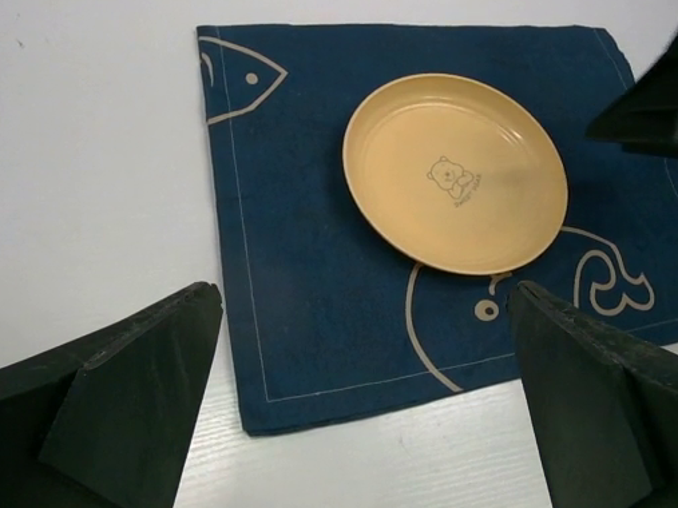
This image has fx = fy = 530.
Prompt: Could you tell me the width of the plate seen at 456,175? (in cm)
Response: Around 19.8 centimeters, I'd say.

